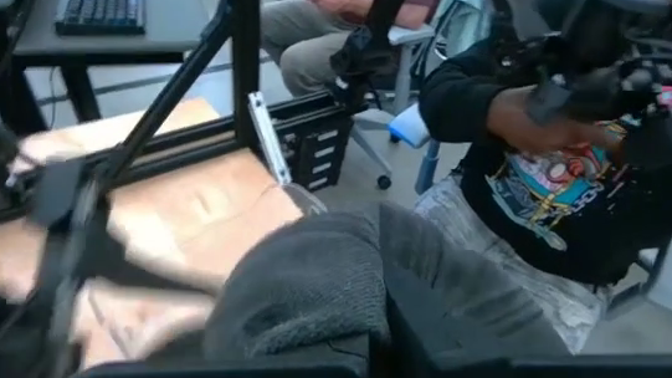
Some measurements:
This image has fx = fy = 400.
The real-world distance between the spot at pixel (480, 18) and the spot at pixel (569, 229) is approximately 42 inches.
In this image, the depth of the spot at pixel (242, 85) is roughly 25 inches.
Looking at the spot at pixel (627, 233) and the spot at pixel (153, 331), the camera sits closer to the spot at pixel (153, 331).
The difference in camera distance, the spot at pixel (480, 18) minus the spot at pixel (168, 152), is 33 inches.
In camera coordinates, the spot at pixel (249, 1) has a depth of 22 inches.
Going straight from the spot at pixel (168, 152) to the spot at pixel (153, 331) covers 12 inches.
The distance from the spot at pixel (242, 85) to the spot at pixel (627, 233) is 26 inches.
